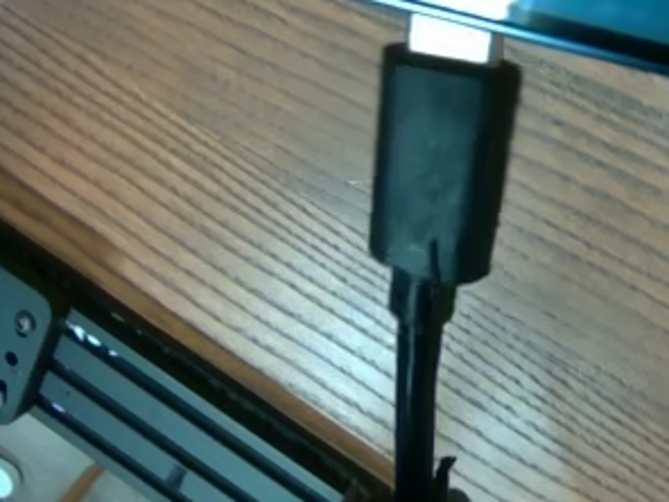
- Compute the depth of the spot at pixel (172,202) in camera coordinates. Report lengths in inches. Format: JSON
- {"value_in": 11.5}
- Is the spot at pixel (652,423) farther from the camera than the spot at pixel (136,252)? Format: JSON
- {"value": false}
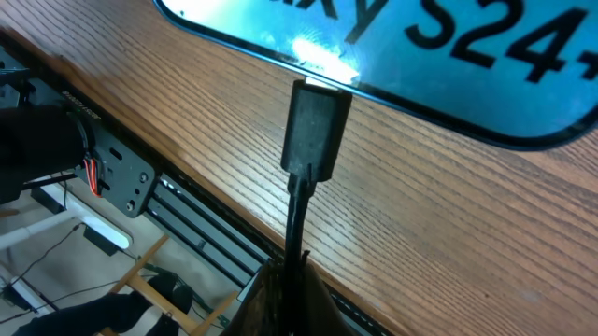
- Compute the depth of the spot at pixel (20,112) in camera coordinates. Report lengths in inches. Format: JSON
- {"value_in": 9.7}
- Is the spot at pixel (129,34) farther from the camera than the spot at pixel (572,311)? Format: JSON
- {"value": true}
